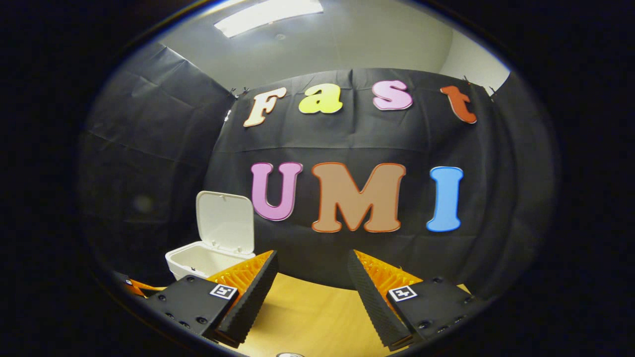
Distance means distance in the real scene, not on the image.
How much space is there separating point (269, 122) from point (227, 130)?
347 mm

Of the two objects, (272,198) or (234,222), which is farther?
(272,198)

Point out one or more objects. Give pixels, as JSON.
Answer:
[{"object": "bin", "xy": [201, 258]}]

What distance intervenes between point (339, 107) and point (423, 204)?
588 mm

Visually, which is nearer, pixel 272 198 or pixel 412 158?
pixel 412 158

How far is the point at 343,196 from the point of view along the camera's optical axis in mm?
593

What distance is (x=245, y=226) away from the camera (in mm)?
388

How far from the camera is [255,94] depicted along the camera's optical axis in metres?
0.876

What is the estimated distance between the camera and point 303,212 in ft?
2.161

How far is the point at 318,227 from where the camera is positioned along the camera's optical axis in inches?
24.68

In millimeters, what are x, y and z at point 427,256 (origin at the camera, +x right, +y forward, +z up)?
(427, 467, -268)

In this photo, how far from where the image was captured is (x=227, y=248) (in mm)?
388

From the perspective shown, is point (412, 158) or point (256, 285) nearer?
point (256, 285)

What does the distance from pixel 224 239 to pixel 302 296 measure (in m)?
0.415

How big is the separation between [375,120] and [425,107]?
0.260 meters

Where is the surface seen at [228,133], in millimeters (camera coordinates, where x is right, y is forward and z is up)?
(-554, 889, 446)

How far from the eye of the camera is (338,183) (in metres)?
0.602

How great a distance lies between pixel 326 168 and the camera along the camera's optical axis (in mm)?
622
